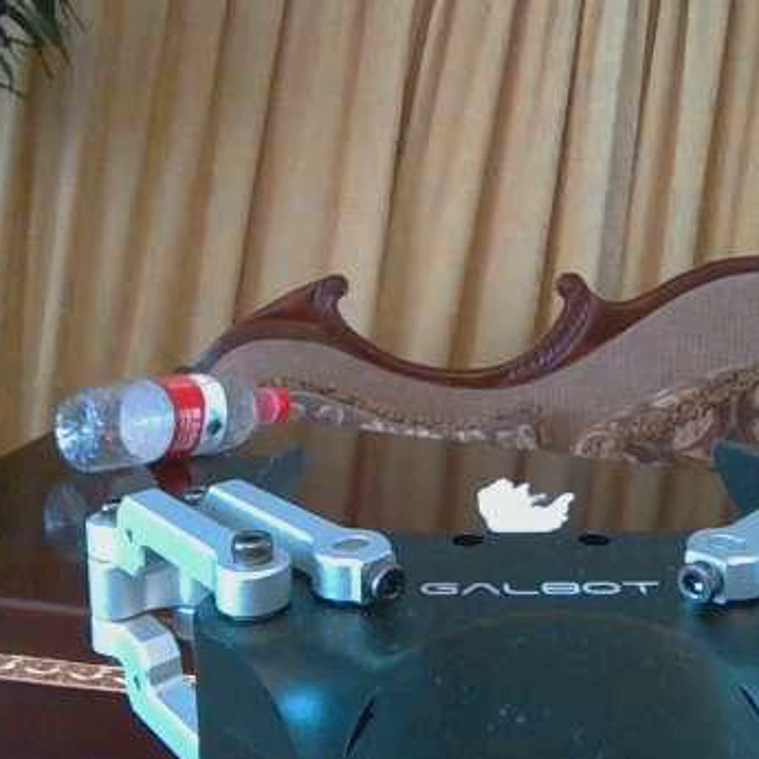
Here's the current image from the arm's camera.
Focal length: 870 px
The bottle at pixel (179, 416) — how wide is it in reality? Report lengths in meters. 0.062
